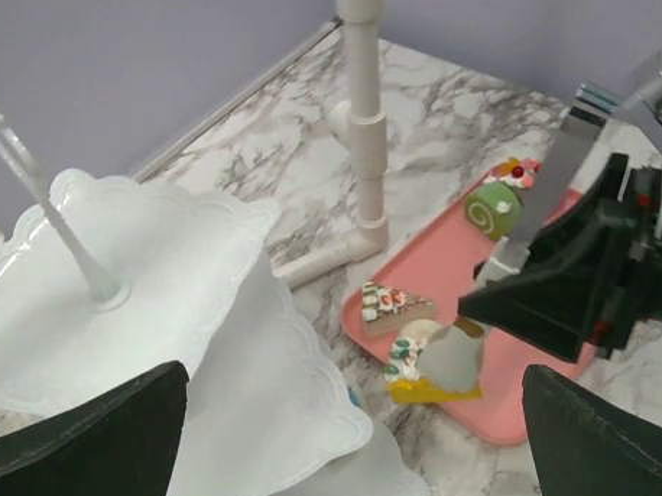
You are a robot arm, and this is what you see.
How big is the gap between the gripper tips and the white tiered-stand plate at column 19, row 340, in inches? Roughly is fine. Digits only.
8

